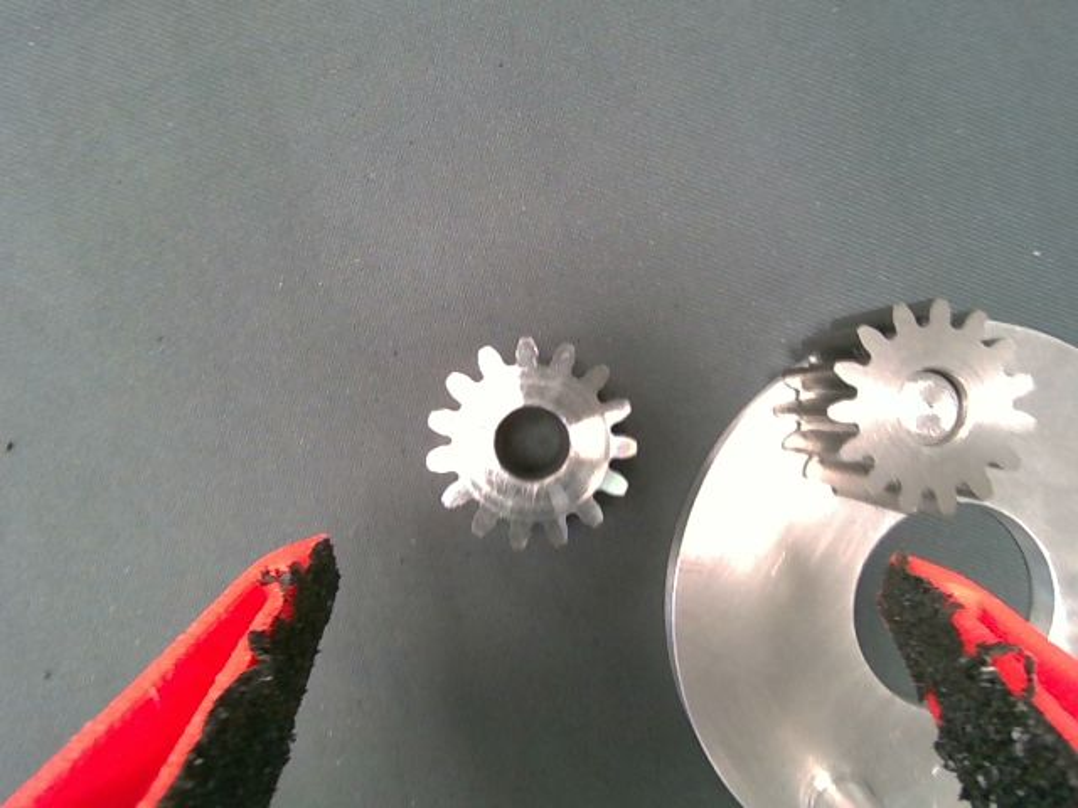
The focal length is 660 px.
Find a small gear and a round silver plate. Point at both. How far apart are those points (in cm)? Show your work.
Small gear: at (522, 495), depth ≈ 13.0 cm
Round silver plate: at (799, 724), depth ≈ 15.4 cm
Offset across the image ≈ 8.6 cm
Depth offset = 15.4 − 13.0 = 2.4 cm
Straight-line distance = √(offset across the image² + depth offset²) = √(8.6² + 2.4²) = 8.9 cm
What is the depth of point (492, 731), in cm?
15.8
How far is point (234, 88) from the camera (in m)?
0.15
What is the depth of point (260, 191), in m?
0.15
